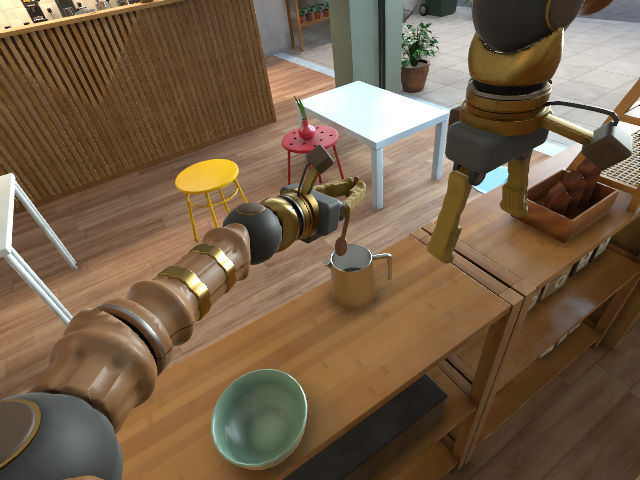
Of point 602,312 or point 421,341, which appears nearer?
point 421,341

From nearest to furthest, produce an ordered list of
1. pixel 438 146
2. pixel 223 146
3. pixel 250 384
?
pixel 250 384, pixel 438 146, pixel 223 146

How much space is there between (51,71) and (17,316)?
1.657 m

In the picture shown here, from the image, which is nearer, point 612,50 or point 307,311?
point 307,311

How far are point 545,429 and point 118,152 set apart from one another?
3.267 m

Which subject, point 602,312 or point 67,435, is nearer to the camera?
point 67,435

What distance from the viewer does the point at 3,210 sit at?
1627 mm

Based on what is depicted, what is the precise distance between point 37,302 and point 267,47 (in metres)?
4.785

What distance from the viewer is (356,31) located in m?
3.052

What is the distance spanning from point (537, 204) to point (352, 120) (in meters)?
1.695

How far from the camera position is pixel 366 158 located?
2899 millimetres

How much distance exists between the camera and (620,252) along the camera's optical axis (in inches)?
49.55

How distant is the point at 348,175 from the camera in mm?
2738

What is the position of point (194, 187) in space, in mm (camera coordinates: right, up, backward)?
(-660, 276, -1960)

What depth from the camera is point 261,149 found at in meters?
3.228

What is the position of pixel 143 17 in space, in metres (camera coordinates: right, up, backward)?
(-1.266, 1.596, -2.671)

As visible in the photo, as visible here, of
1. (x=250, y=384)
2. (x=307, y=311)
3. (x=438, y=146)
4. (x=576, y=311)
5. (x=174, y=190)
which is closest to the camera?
(x=250, y=384)

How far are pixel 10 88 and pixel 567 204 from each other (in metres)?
3.213

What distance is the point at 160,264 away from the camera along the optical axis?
221.4 centimetres

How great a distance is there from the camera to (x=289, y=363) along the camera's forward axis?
2.107ft

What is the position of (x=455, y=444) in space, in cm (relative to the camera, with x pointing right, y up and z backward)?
(41.5, -62.6, -114.0)

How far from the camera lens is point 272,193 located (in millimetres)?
2669

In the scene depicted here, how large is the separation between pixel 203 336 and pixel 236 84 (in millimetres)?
2345
